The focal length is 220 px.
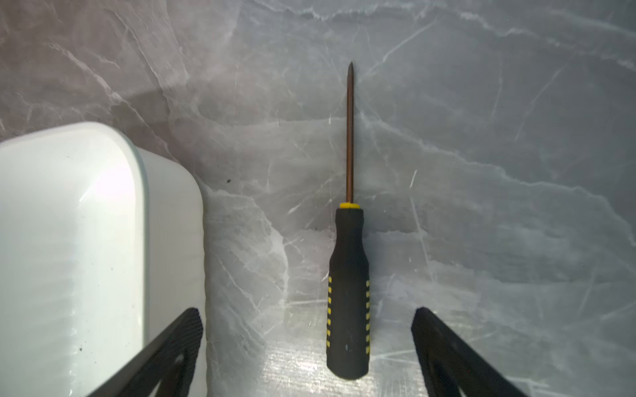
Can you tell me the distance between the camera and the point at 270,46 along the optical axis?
185 mm

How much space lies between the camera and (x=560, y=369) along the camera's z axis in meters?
0.122

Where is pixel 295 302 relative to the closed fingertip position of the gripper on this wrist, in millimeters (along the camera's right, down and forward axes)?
(-11, 23, 66)

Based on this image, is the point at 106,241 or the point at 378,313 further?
the point at 106,241

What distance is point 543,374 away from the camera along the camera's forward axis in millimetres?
124

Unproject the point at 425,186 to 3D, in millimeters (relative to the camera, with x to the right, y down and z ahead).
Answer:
(75, -4, 147)

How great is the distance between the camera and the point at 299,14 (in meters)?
0.182

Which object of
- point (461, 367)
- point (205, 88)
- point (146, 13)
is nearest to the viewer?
point (461, 367)

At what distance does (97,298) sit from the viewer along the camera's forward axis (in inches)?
7.86

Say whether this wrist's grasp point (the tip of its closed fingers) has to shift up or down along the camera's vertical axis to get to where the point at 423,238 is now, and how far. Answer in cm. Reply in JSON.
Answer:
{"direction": "up", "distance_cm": 2.3}

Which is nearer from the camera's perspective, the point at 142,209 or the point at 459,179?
the point at 142,209

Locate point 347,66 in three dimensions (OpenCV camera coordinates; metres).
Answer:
(0.026, -0.089, 0.168)

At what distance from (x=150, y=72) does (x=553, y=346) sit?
35.9cm

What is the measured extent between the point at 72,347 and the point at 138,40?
0.276 metres

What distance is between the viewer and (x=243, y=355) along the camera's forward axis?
16.5cm

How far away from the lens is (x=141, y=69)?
0.719ft

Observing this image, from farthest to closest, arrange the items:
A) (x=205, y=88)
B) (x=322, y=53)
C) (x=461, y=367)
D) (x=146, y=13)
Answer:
(x=146, y=13) > (x=205, y=88) > (x=322, y=53) > (x=461, y=367)

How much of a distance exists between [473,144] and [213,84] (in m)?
0.206

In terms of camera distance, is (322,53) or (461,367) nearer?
(461,367)

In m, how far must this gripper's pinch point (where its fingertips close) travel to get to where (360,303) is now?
0.047

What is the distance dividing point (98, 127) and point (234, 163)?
0.081 m

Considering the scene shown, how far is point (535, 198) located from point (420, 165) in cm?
6.6

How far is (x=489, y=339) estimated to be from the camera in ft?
0.431

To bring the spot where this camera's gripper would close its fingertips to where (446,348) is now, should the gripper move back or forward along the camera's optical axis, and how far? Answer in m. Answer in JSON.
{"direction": "back", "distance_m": 0.021}

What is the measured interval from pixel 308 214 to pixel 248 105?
0.326 ft

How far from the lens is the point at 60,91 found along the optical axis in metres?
0.246

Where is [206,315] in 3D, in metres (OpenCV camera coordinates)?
(-0.083, 0.090, 0.175)
